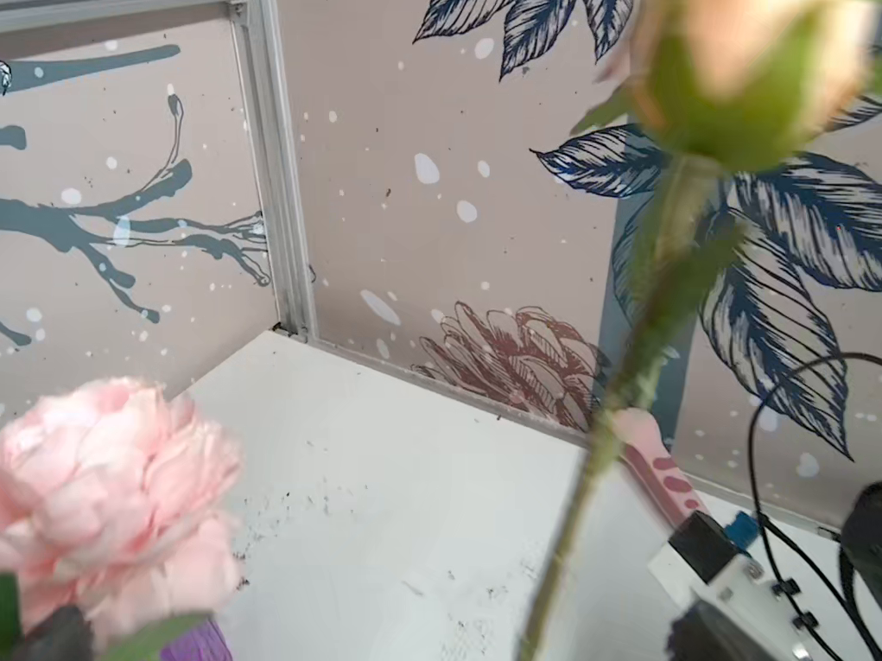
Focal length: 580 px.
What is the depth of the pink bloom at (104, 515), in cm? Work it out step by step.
True size ≈ 6.6 cm
Edges: (12, 423), (200, 611)
Size in the image = √((200 - 12)² + (611 - 423)²) = 266 px
Depth = focal length · true size / size in the image = 580 · 6.6 / 266 = 14.4 cm
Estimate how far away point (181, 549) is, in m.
0.149
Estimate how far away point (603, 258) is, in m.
0.562
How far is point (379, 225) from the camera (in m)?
0.707
